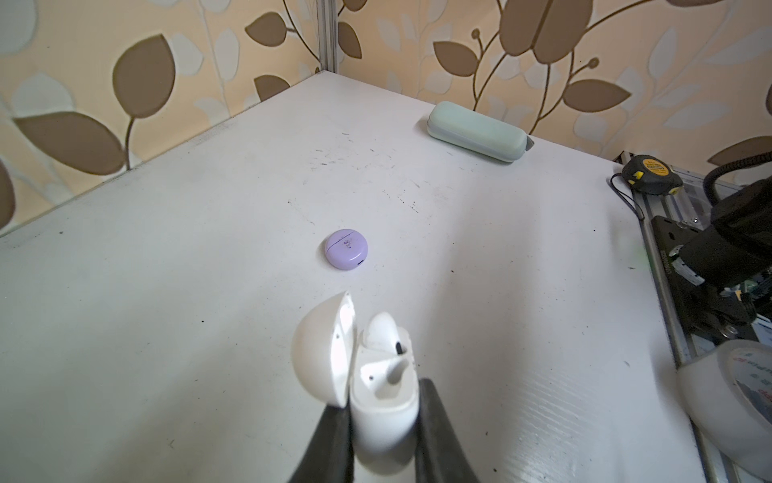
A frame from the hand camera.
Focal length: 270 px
Not the length, the width: how wide is the closed lilac case located at (347, 250), in centimeters? Just the number. Answer: 4.9
Where along the depth axis is the white charging case located at (384, 422), counting from the camera, in centimeters? Just the number. Answer: 7.1
How far does the empty socket located at (390, 374) lie from the point of view of this shot, in centimeters? Just the number. Answer: 8.8
